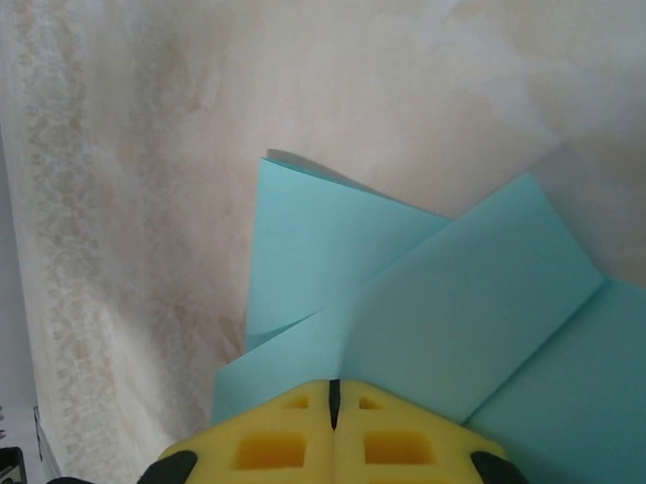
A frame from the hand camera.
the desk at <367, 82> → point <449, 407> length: 6 centimeters
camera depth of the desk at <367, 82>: 8 centimeters
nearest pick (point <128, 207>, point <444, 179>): Point <444, 179>
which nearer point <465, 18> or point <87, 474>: Point <465, 18>
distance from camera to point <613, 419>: 6 centimeters
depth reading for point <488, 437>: 7 centimeters
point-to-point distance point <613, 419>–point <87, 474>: 41 centimeters
